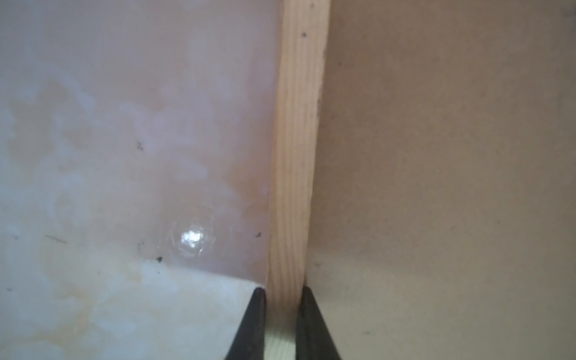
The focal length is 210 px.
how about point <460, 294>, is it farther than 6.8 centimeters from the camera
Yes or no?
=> yes
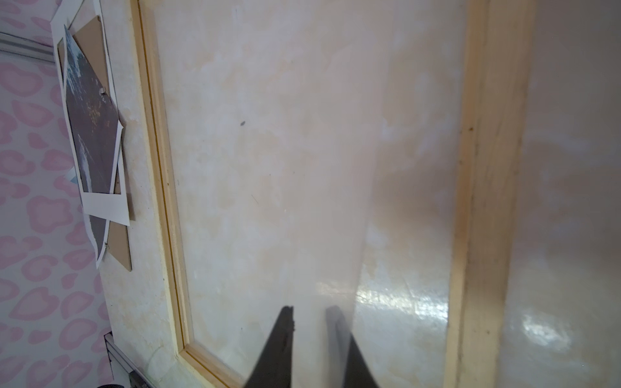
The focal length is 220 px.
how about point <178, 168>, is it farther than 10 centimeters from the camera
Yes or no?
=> yes
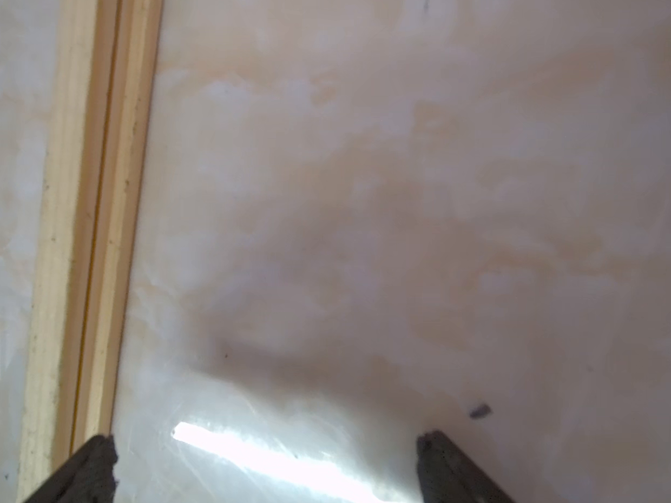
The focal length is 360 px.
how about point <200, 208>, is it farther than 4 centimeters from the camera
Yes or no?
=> yes
